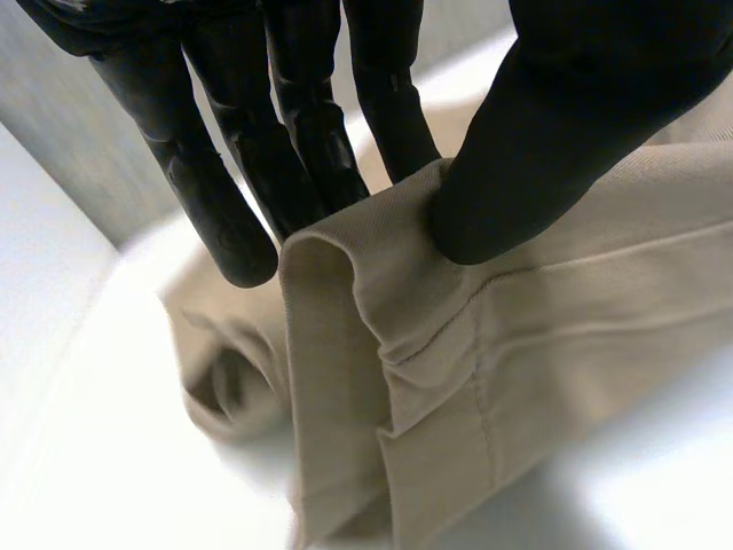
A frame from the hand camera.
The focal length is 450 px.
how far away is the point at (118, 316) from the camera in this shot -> The camera is 54 centimetres from the point at (118, 316).
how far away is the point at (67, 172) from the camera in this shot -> The camera is 69 centimetres from the point at (67, 172).
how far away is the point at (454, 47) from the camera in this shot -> The camera is 76 centimetres from the point at (454, 47).
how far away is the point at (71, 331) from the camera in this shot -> The camera is 55 centimetres from the point at (71, 331).
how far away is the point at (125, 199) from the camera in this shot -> The camera is 73 centimetres from the point at (125, 199).
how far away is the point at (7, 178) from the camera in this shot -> The camera is 59 centimetres from the point at (7, 178).
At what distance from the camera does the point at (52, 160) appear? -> 68 centimetres, roughly.
